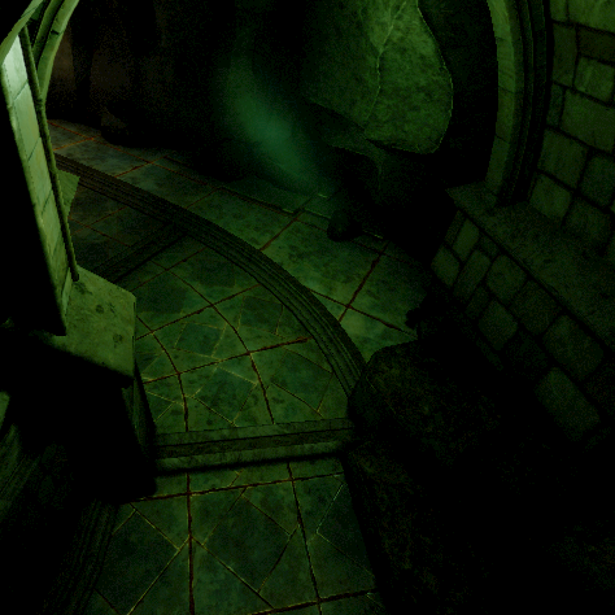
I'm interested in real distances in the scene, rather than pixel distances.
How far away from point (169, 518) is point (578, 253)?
5.68m

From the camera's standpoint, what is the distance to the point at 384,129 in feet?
21.7

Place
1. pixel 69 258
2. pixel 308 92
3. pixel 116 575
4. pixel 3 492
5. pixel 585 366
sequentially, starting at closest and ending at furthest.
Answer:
pixel 3 492
pixel 69 258
pixel 116 575
pixel 585 366
pixel 308 92

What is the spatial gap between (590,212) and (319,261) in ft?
14.2

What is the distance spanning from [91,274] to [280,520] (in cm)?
331

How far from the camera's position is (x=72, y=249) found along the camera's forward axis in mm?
3114

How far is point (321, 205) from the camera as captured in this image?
9700 mm

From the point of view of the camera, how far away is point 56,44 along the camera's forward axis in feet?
11.6

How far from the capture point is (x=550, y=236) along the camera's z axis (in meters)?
5.62

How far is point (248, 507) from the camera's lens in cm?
474

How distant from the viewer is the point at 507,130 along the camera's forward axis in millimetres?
5533

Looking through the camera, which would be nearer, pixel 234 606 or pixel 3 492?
pixel 3 492

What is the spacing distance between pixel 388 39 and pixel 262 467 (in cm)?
562

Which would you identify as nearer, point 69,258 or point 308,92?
point 69,258

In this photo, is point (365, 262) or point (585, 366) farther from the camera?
point (365, 262)

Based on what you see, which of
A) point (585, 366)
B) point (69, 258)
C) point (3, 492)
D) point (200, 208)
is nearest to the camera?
point (3, 492)

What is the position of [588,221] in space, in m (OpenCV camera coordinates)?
(3.36, -1.06, 5.19)

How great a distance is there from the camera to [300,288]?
7.34 m

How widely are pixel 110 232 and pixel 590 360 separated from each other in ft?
26.4

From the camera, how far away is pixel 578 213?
5.30 meters

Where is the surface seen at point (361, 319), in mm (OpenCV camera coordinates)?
(879, 181, 7061)

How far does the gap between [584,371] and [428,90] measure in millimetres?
4123

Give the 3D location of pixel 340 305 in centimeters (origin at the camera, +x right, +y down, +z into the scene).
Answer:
(55, -6, 723)
